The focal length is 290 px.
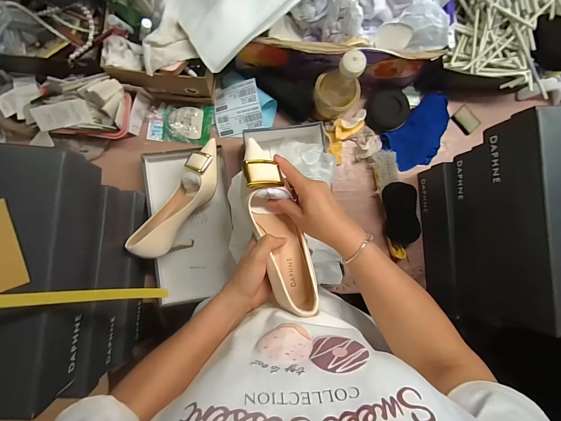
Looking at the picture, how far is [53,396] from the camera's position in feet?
1.13

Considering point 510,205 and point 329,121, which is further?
point 329,121

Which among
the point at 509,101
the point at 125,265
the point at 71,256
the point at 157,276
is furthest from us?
the point at 509,101

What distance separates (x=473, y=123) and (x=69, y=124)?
84.6 centimetres

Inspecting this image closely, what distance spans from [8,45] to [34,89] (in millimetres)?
76

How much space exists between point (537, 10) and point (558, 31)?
5.7 cm

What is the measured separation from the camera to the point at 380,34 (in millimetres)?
569

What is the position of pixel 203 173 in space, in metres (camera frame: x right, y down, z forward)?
(-0.144, -0.069, 0.538)

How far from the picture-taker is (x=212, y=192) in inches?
21.93

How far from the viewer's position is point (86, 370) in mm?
402

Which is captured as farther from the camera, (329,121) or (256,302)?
(329,121)

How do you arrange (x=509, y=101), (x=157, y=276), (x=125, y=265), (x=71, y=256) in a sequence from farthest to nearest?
(x=509, y=101), (x=157, y=276), (x=125, y=265), (x=71, y=256)

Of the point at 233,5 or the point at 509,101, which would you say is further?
the point at 509,101

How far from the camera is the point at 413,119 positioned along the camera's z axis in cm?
65.2

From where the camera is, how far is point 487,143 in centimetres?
47.1

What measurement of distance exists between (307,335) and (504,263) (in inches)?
13.38

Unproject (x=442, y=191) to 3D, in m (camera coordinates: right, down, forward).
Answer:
(0.320, -0.038, 0.588)

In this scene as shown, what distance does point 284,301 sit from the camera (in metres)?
0.37

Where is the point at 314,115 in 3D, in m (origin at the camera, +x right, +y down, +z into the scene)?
(0.072, -0.205, 0.631)

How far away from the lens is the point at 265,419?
0.22m

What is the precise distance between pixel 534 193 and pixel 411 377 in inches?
12.35

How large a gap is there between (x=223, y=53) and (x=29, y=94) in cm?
39.2

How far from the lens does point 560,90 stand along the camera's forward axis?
656 mm
